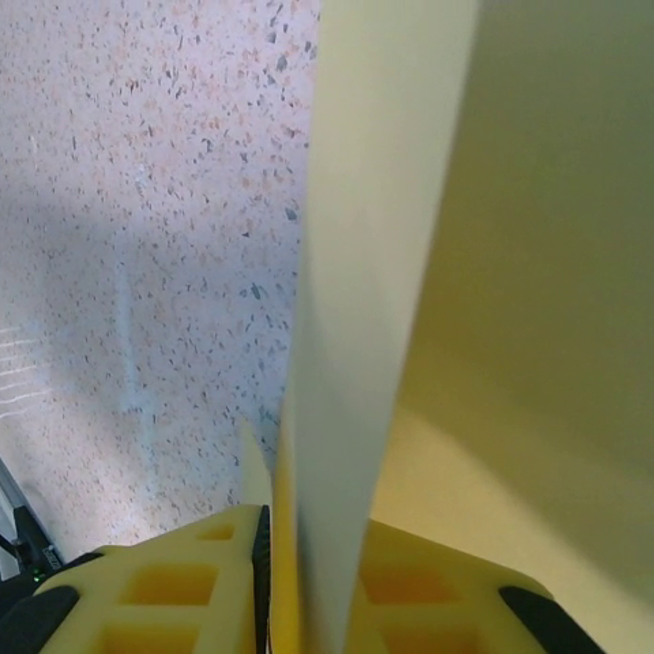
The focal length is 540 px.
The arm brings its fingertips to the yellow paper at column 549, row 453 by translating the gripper four centimetres to the right, one centimetre up and zero centimetres forward.
